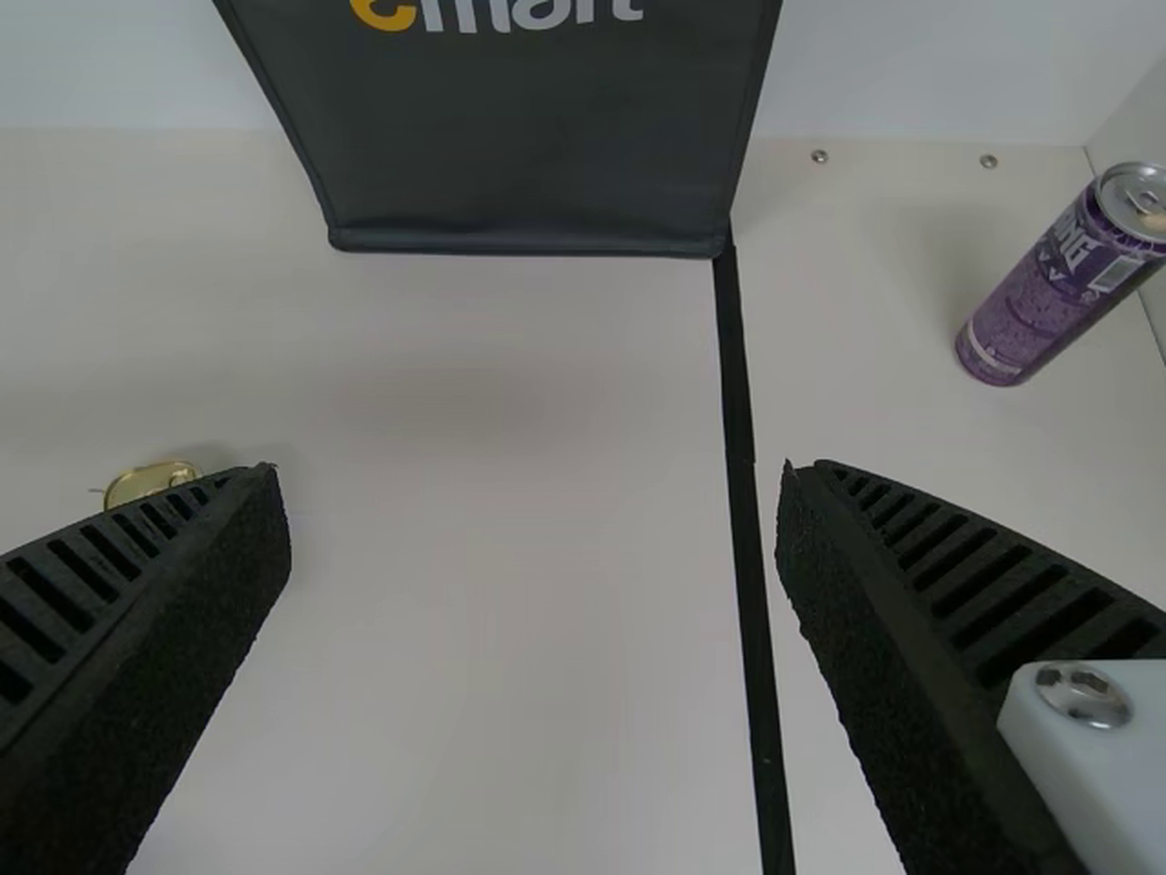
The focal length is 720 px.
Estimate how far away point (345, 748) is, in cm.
39.7
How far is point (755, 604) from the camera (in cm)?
43.3
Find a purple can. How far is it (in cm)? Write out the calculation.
Position in the image: (1048, 303)
Opposite edges: (1038, 238), (1105, 313)
Apparent span = sqrt((1105 - 1038)^2 + (313 - 238)^2) = 101 px
Physical span ≈ 5.7 cm
Distance from the camera = focal length * physical span / apparent span = 720 * 5.7 / 101 = 40.6 cm
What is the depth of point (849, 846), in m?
0.38
